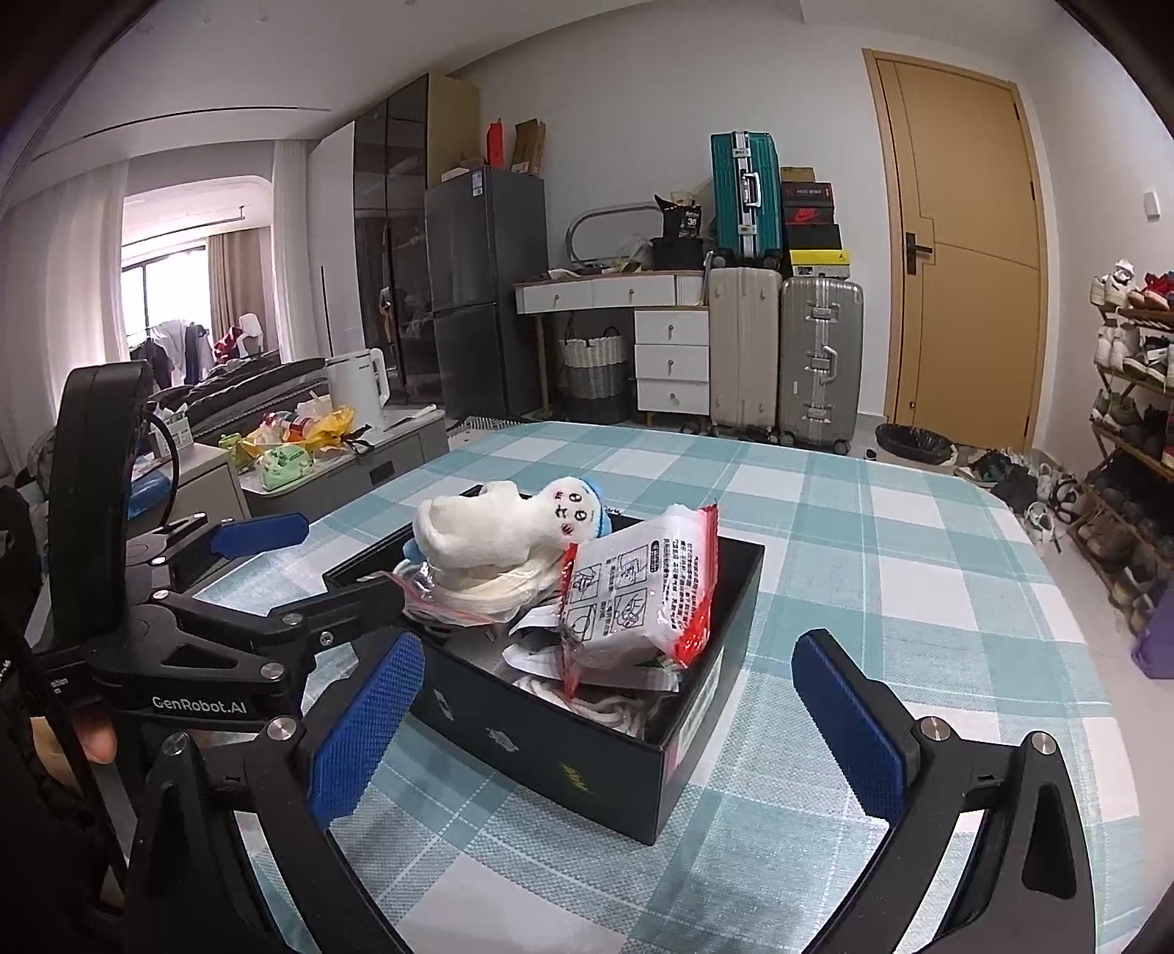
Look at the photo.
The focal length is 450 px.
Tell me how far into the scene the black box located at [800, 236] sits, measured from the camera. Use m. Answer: 1.503 meters
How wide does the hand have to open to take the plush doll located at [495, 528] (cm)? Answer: 3.7 centimeters
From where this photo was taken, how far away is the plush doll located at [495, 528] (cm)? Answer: 18.1 centimeters
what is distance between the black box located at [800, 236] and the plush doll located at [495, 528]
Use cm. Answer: 193.9 centimeters
